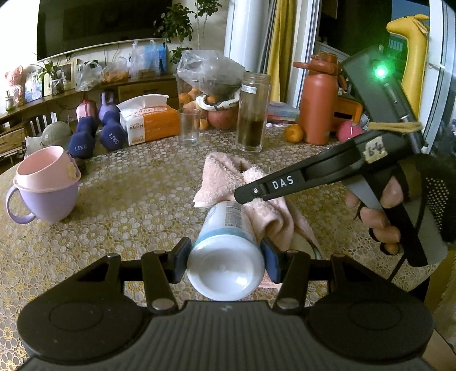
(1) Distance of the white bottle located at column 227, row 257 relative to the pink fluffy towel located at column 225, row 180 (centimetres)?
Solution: About 12.9 cm
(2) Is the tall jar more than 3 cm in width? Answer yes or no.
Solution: Yes
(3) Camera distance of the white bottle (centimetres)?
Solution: About 11.1 cm
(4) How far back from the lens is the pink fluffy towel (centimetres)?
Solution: About 23.1 cm
